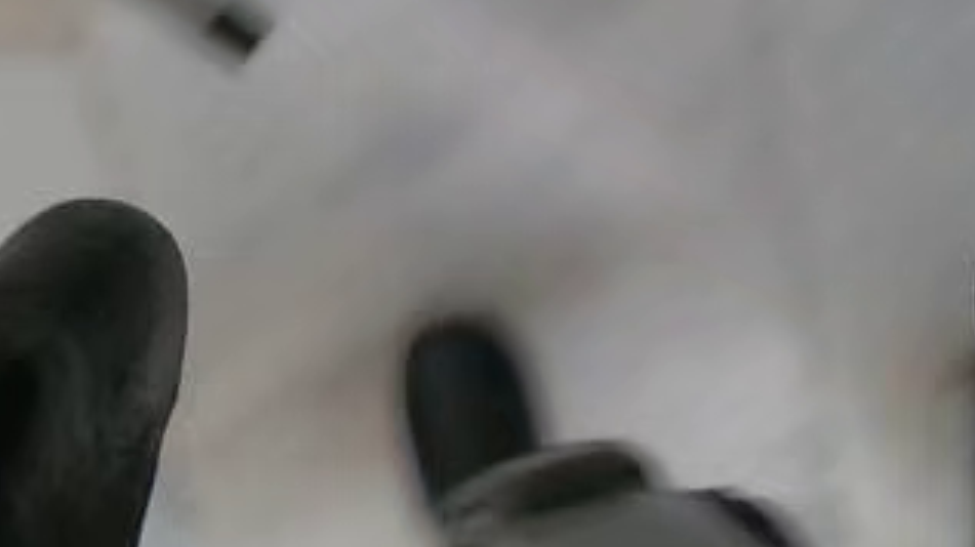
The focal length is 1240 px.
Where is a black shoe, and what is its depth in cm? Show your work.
Position in the image: (469, 410)
Endpoints: (406, 423), (524, 390)
Apparent size = √((524 − 406)² + (423 − 390)²) = 123 px
Real size ≈ 5.7 cm
Depth = focal length × real size / apparent size = 1240 × 5.7 / 123 = 57.5 cm
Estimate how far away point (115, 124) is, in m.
0.557
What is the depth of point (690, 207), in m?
0.595
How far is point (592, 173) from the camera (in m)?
0.589
